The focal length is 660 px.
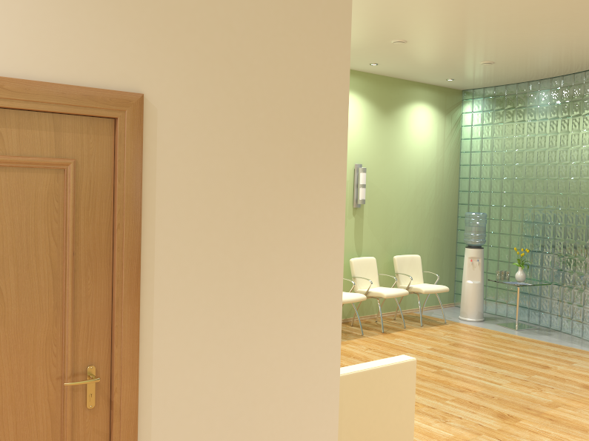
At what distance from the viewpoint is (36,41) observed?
2.18 metres

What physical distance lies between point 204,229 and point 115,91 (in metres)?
0.63

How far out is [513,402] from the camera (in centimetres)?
559

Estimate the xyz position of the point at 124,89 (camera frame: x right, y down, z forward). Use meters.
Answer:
(-0.61, -0.47, 2.38)

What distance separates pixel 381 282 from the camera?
9169 millimetres

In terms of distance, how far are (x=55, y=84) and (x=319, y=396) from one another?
70.0 inches

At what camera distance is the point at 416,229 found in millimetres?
9568

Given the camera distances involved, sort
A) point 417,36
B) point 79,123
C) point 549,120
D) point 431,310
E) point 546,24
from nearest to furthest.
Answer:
point 79,123 < point 546,24 < point 417,36 < point 549,120 < point 431,310

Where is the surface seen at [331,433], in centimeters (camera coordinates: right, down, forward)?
(18, 101, 312)

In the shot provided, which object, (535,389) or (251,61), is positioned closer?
(251,61)

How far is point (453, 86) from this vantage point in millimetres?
9729

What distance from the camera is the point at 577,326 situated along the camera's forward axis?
8.22 m

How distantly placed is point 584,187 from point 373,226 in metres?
2.74

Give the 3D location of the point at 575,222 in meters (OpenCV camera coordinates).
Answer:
(3.57, 0.02, 8.28)

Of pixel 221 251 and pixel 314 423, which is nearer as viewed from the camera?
pixel 221 251

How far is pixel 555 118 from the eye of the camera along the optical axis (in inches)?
340

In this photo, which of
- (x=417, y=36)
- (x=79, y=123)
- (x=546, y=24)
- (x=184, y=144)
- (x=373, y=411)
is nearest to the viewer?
(x=79, y=123)

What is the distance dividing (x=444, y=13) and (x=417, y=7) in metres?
0.33

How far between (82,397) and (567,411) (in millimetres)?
4403

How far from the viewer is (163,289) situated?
2.52 m

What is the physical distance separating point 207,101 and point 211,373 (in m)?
1.09

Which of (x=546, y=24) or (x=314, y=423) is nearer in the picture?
(x=314, y=423)

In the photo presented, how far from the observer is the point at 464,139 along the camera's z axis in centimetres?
1000
